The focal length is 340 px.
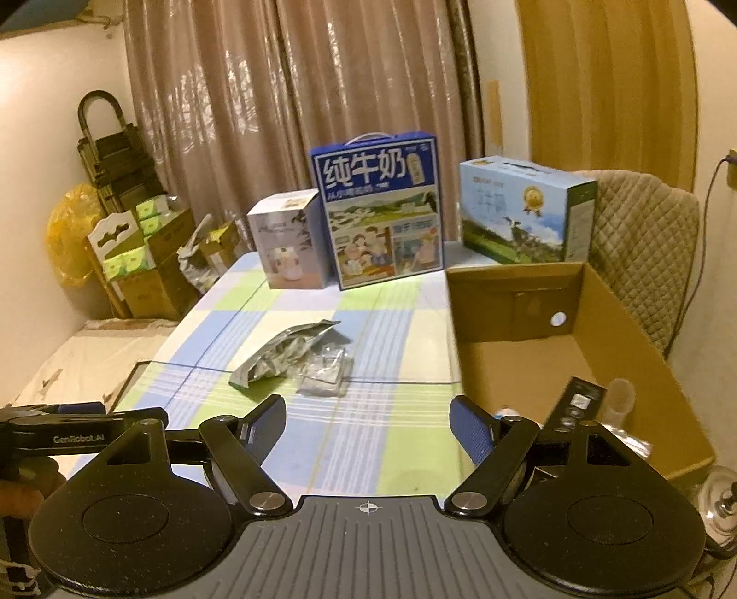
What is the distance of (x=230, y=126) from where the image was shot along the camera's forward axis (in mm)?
1509

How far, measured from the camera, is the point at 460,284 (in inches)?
18.00

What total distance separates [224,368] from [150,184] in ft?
6.07

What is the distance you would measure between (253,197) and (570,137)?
1584 mm

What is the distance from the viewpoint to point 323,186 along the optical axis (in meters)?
0.58

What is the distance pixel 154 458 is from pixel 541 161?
83.7cm

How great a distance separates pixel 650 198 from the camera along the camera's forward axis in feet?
1.91

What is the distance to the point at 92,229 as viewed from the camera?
47.51 inches

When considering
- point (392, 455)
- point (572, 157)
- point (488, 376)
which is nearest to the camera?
point (392, 455)

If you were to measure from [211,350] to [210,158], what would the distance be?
149.6 cm

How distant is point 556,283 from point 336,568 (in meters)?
0.49

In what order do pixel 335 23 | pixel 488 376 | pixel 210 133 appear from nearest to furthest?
pixel 488 376, pixel 335 23, pixel 210 133

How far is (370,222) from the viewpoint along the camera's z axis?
0.63 meters

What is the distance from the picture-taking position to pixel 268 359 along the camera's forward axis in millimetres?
502

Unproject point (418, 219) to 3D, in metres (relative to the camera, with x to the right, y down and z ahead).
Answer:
(0.098, -0.192, 0.641)

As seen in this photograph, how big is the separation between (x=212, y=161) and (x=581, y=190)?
1777 millimetres

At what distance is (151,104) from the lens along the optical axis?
1.46 m

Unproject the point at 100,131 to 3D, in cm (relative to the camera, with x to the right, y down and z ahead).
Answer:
(-156.0, -109.6, 132.6)

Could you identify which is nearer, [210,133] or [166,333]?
[166,333]

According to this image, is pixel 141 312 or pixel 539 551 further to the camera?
pixel 141 312

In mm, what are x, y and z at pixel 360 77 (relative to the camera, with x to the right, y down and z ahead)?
(-34, -1103, 1300)

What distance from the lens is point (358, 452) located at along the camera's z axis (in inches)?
15.46

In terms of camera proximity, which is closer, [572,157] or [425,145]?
[425,145]
